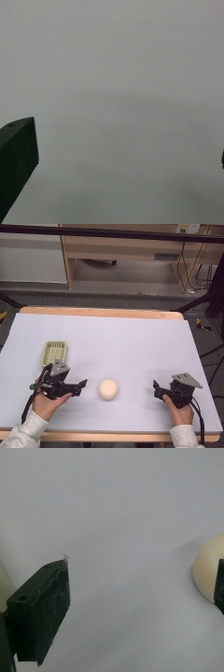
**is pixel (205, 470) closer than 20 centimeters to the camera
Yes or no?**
No

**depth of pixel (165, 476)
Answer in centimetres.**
The z-distance from the camera to pixel (165, 476) is 28.1 centimeters.

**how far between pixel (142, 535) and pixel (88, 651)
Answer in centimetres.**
The straight-line distance between pixel (142, 535) and pixel (88, 651) is 12.6 centimeters.

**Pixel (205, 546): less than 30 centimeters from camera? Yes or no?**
Yes

